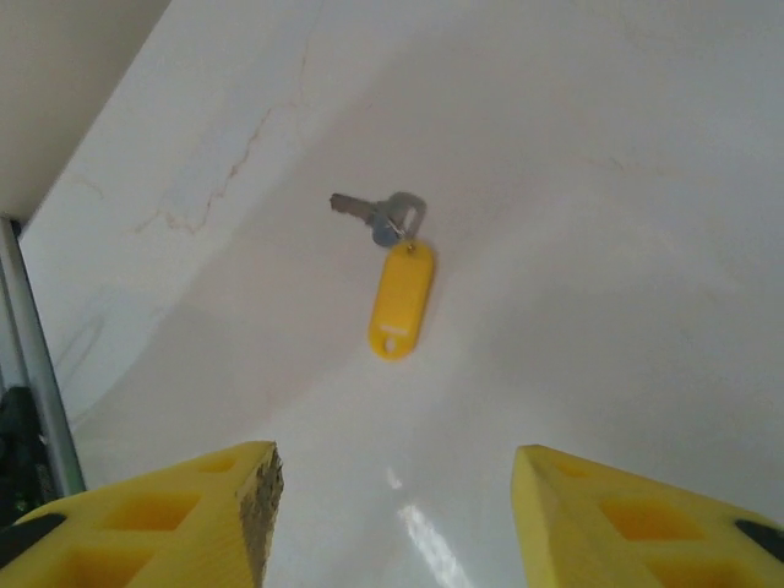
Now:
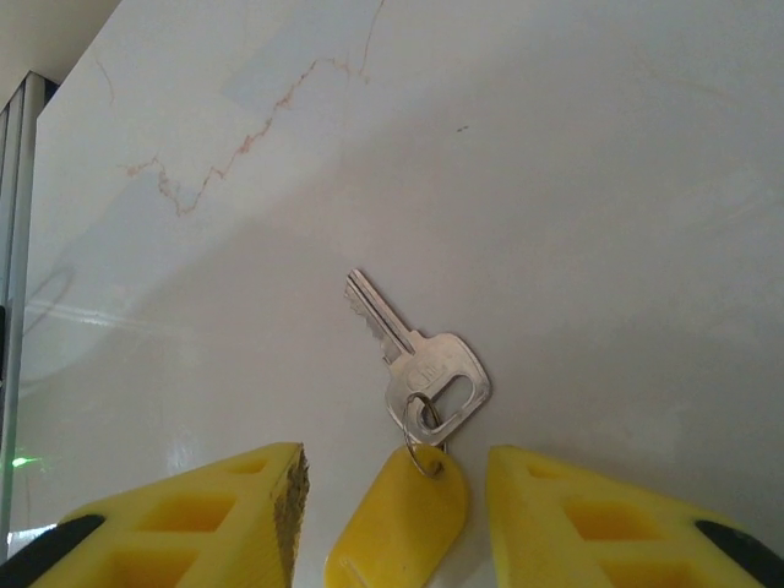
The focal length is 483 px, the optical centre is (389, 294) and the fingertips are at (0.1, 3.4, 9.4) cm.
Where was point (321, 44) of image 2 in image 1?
[270, 99]
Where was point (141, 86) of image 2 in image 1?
[127, 175]
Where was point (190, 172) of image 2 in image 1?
[193, 204]
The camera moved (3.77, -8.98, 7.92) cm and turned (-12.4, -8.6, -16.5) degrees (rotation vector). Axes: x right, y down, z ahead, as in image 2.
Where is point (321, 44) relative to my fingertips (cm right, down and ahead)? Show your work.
In image 1: (270, 99)
Lens distortion: small
Corrected for the turn = (270, 99) rotated by (12.4, 8.6, 16.5) degrees = (416, -50)
Disparity in x = 416 − 321 = 95 px
Pixels from centre = 416 − 389 = 27 px
Depth = (focal length × move right − pixels from centre × move ahead) / disparity = (483 × 3.77 − 27 × 7.92) / 95 = (1820.91 − 213.84) / 95 = 1607.07 / 95 = 16.9 cm
Right of the camera = (x − centre x) × depth / focal length = (321 − 389) × 16.9 / 483 = -2.4 cm
Down from the camera = (y − centre y) × depth / focal length = (44 − 294) × 16.9 / 483 = -8.7 cm
Offset = (right, down, depth) − fingertips = (-2.4, -8.7, 16.9) − (0.1, 3.4, 9.4) = (-2.5, -12.1, 7.5) cm
If I closed now, would that point be between the fingertips? no
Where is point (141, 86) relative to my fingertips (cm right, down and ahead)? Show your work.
In image 1: (127, 175)
Lens distortion: small
Corrected for the turn = (127, 175) rotated by (12.4, 8.6, 16.5) degrees = (254, 5)
Disparity in x = 254 − 141 = 113 px
Pixels from centre = 254 − 389 = -135 px
Depth = (focal length × move right − pixels from centre × move ahead) / disparity = (483 × 3.77 − (-135) × 7.92) / 113 = (1820.91 − (-1069.2)) / 113 = 2890.11 / 113 = 25.6 cm
Right of the camera ≈ -13.3 cm
Down from the camera ≈ -11.1 cm
Offset = (right, down, depth) − fingertips = (-13.3, -11.1, 25.6) − (0.1, 3.4, 9.4) = (-13.4, -14.5, 16.2) cm
If I closed now, would that point be between the fingertips? no
